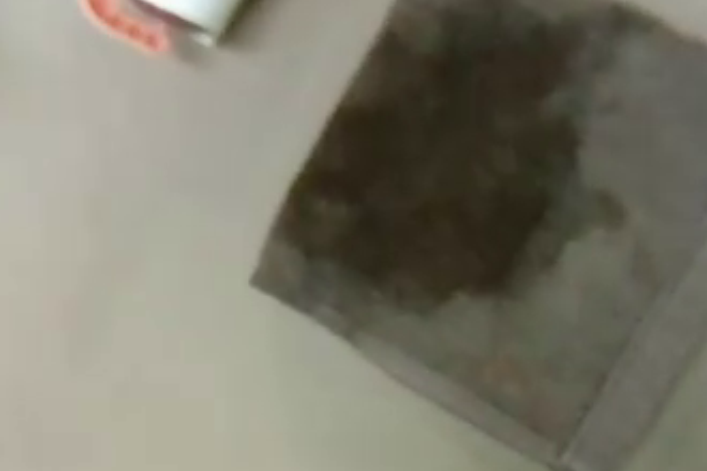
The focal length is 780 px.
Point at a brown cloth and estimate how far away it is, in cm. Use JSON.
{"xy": [532, 200], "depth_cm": 27.8}
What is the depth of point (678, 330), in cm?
26.2
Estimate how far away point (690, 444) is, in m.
0.28
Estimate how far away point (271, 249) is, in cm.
29.7
